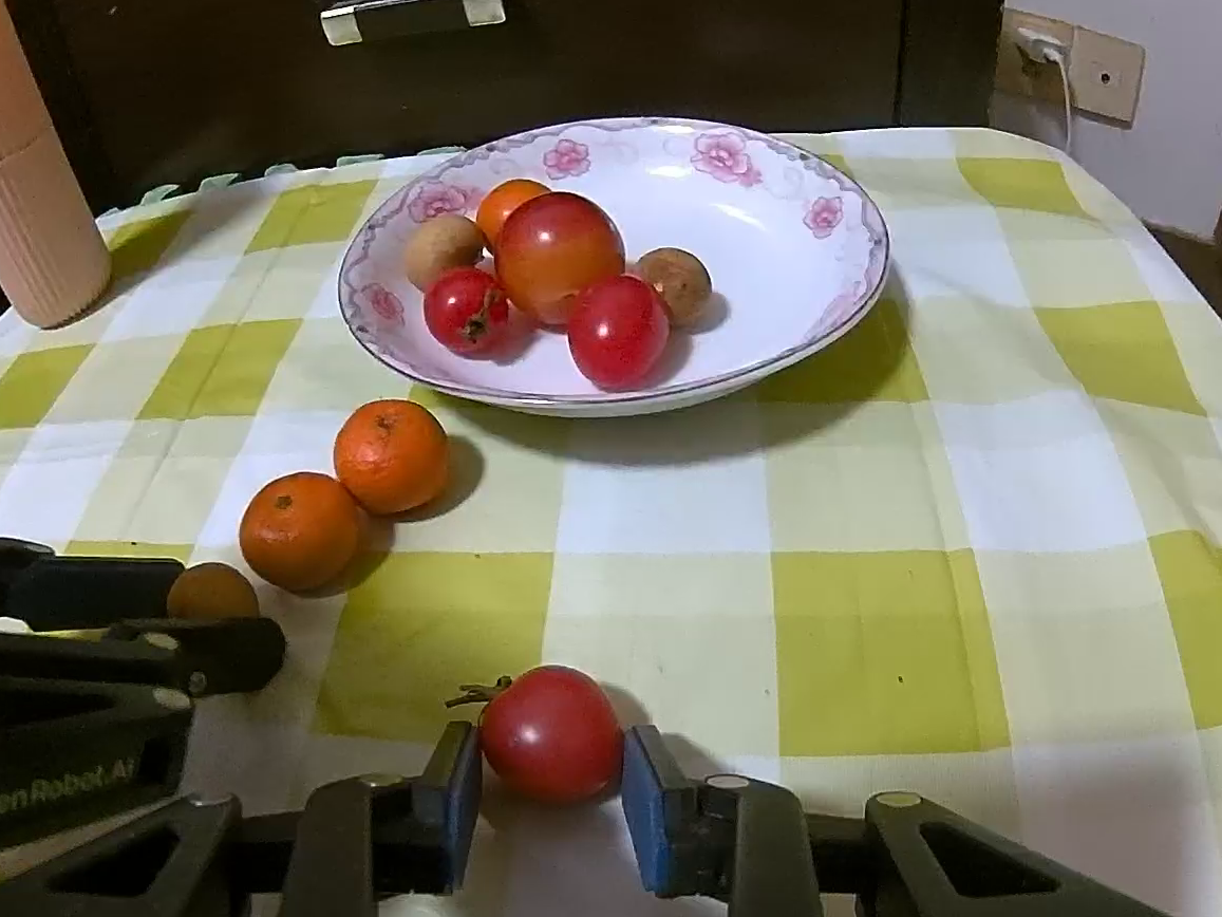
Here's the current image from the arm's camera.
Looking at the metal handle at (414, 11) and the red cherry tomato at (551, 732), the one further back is the metal handle.
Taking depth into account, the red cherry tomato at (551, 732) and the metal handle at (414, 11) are thirty-three centimetres apart.
